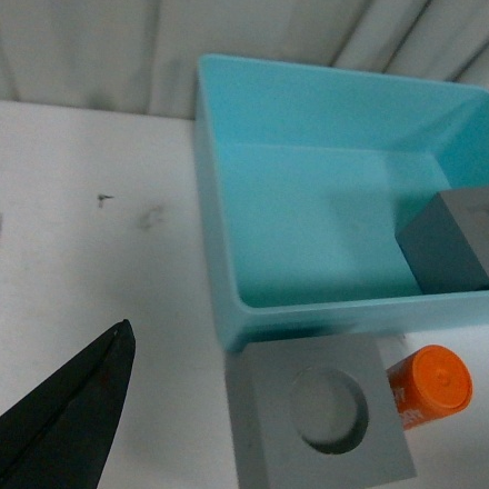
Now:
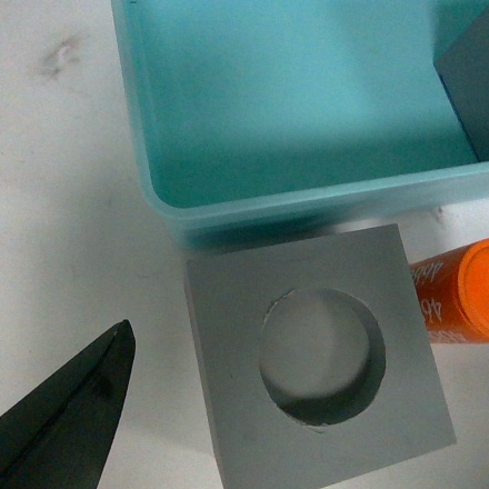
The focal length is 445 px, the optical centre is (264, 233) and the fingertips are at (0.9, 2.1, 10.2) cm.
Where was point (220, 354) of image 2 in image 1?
[266, 402]
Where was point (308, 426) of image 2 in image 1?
[321, 453]
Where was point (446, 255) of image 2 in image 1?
[405, 358]
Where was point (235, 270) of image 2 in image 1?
[276, 351]
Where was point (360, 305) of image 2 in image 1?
[352, 381]
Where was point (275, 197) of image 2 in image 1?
[305, 305]
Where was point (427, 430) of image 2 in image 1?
[397, 465]
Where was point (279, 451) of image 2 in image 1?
[303, 469]
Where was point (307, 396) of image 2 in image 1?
[318, 441]
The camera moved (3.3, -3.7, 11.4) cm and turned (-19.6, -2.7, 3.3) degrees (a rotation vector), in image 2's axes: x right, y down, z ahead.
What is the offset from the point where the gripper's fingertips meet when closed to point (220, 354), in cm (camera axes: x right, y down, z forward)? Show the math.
Match in image 1: (266, 402)
Lens distortion: small
With the camera's turn undone = (266, 402) rotated by (19.6, 2.7, -3.3) degrees = (291, 242)
Parallax in y = 242 - 354 = -112 px
Pixels from centre = 242 - 233 = 9 px
Depth = (focal length · move down - pixels from centre · move ahead) / parallax = (445 · (-3.7) - 9 · 11.4) / (-112) = (-1646.5 - 102.6) / (-112) = -1749.1 / (-112) = 15.6 cm
Right of the camera = (x - centre x) · depth / focal length = (220 - 264) · 15.6 / 445 = -1.5 cm
Down from the camera = (y - centre y) · depth / focal length = (354 - 233) · 15.6 / 445 = 4.2 cm
From the fingertips = (right, down, depth) - fingertips = (-1.5, 4.2, 15.6) - (0.9, 2.1, 10.2) = (-2.4, 2.1, 5.4) cm
Is that point where the fingertips would close? no
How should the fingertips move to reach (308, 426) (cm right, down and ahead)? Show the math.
Match in image 1: (321, 453)
Lens distortion: small
With the camera's turn undone = (321, 453) rotated by (19.6, 2.7, -3.3) degrees = (343, 283)
Parallax in y = 283 - 426 = -143 px
Pixels from centre = 283 - 233 = 50 px
Depth = (focal length · move down - pixels from centre · move ahead) / parallax = (445 · (-3.7) - 50 · 11.4) / (-143) = (-1646.5 - 570) / (-143) = -2216.5 / (-143) = 15.5 cm
Right of the camera = (x - centre x) · depth / focal length = (308 - 264) · 15.5 / 445 = 1.5 cm
Down from the camera = (y - centre y) · depth / focal length = (426 - 233) · 15.5 / 445 = 6.7 cm
From the fingertips = (right, down, depth) - fingertips = (1.5, 6.7, 15.5) - (0.9, 2.1, 10.2) = (0.6, 4.6, 5.3) cm
Is that point where the fingertips would close? no
